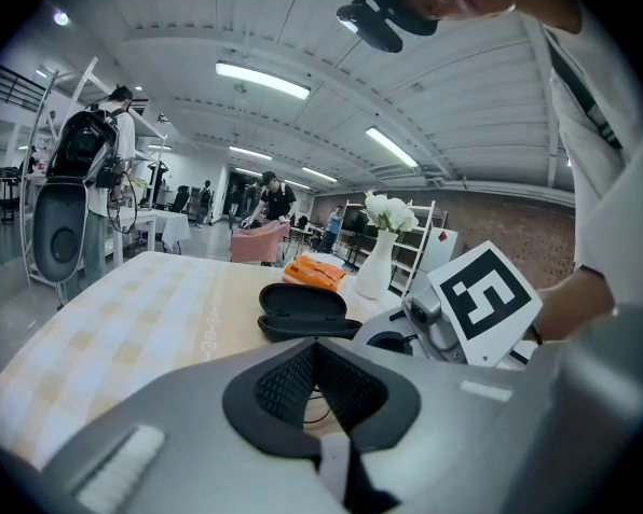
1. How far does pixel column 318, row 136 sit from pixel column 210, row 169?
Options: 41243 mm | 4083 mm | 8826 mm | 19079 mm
4083 mm
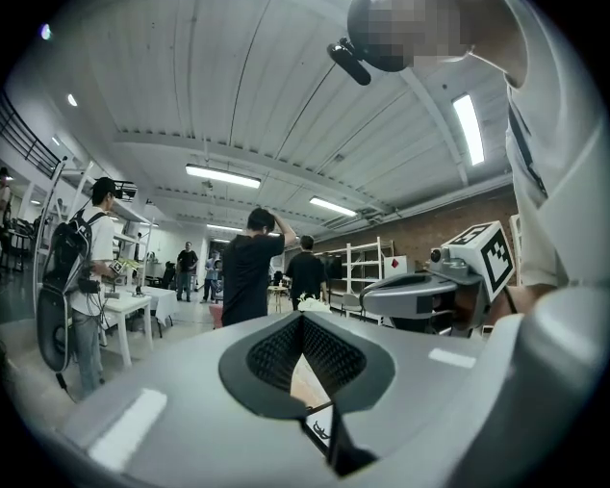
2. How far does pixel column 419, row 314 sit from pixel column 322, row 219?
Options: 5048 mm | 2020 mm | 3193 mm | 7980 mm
5048 mm
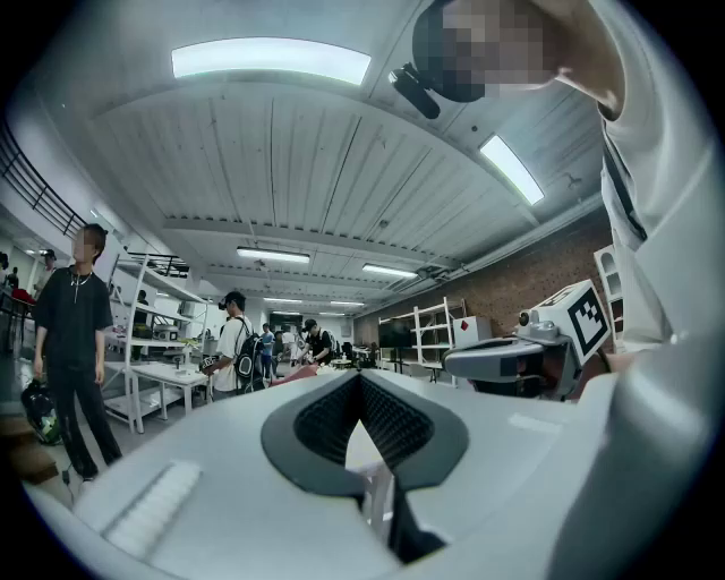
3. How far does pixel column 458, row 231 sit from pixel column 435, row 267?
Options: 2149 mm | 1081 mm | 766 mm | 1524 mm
1524 mm
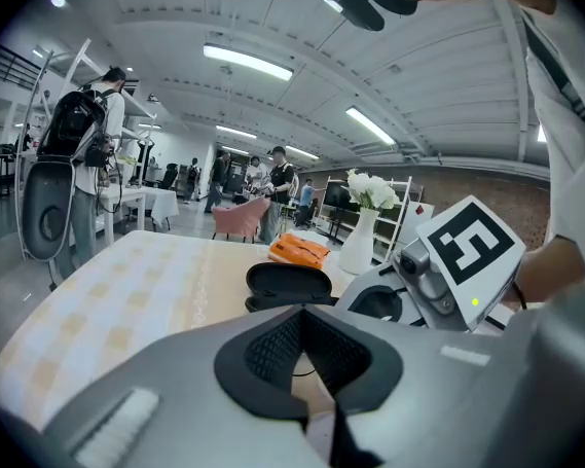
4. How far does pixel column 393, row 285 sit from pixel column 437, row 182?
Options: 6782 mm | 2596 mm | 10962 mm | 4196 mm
4196 mm
